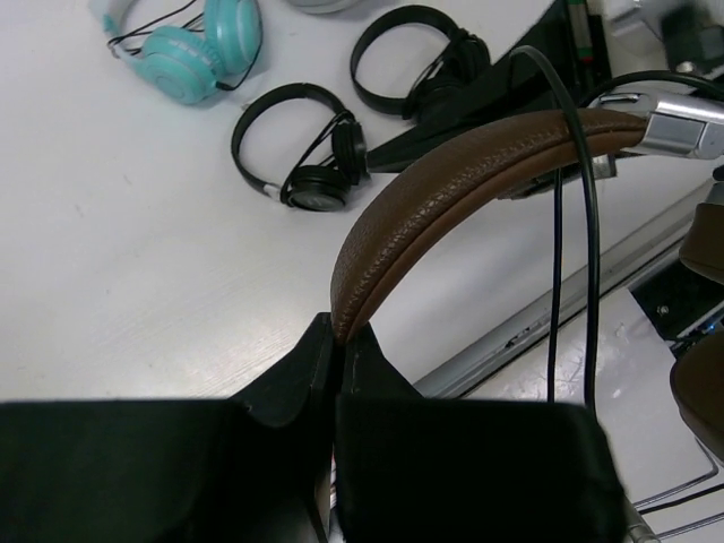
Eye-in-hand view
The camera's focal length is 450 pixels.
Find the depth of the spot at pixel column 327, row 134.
19.6 inches.
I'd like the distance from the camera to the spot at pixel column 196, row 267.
19.9 inches.
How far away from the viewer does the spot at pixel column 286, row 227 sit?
20.5 inches.
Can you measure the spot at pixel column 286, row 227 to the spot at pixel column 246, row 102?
6.7 inches.
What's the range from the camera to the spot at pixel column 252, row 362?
19.3 inches.
